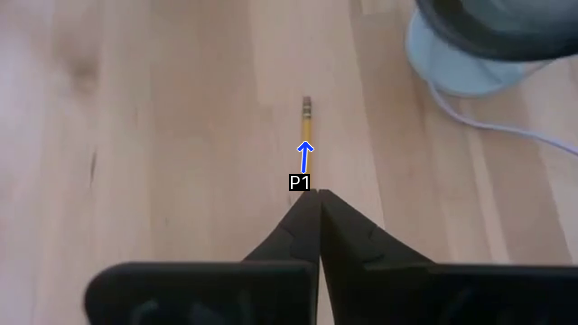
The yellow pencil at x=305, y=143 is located 14.2 cm from the end effector's fingertips.
